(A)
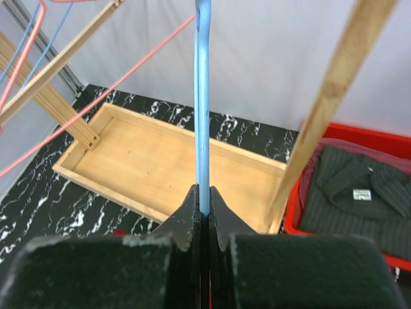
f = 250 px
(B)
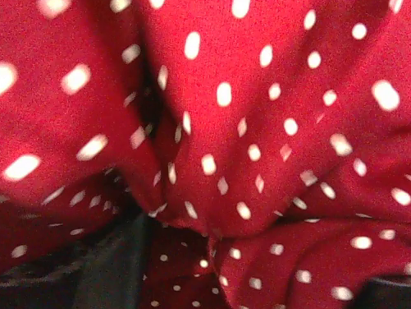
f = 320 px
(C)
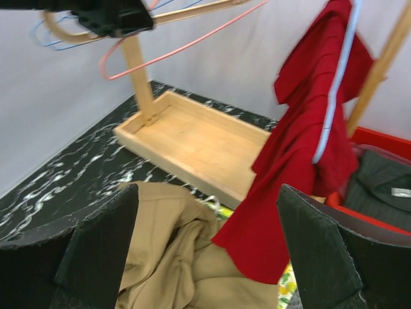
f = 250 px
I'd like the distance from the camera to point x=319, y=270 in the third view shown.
I'd estimate 93 mm.
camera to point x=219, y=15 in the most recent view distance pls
Point x=219, y=15 in the most recent view sits about 669 mm away.
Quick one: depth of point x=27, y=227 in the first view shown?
Approximately 622 mm.
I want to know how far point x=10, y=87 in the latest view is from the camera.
The camera is 613 mm from point x=10, y=87 in the latest view.
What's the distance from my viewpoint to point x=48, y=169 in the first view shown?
It's roughly 700 mm from the lens.
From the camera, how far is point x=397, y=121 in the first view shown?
Roughly 547 mm from the viewpoint.
